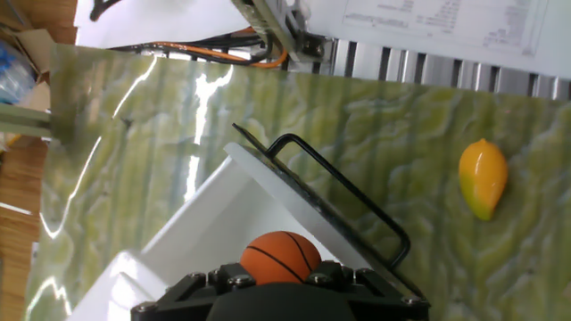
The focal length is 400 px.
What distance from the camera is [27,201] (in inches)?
59.86

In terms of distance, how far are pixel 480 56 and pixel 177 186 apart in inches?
15.37

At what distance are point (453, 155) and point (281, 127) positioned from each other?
0.199 metres

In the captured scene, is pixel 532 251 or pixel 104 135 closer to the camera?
pixel 532 251

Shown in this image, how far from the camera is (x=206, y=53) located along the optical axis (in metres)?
0.512

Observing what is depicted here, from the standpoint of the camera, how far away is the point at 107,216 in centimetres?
52.7

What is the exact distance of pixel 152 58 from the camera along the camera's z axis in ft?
1.730

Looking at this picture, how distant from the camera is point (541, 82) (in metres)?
0.438

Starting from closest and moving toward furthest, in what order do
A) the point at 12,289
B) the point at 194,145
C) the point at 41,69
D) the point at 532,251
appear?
the point at 532,251
the point at 194,145
the point at 41,69
the point at 12,289

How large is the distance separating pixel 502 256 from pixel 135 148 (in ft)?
1.488

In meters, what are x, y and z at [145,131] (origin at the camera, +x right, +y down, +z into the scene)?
(-0.185, -0.033, 0.524)

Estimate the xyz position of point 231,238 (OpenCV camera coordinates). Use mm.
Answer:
(-56, 80, 396)

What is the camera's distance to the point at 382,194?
463mm

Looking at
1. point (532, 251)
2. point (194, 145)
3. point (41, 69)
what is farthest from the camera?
point (41, 69)

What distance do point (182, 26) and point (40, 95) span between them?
38.80 inches

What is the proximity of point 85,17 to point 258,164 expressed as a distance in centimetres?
39.6

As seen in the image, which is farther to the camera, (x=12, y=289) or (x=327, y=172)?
(x=12, y=289)

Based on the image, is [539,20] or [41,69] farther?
[41,69]

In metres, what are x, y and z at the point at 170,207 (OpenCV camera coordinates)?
(-0.149, 0.064, 0.512)

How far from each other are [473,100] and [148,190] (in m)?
0.405

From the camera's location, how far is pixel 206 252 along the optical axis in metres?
0.397

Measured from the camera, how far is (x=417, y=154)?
1.501 ft

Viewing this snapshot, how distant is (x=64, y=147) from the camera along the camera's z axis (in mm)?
518
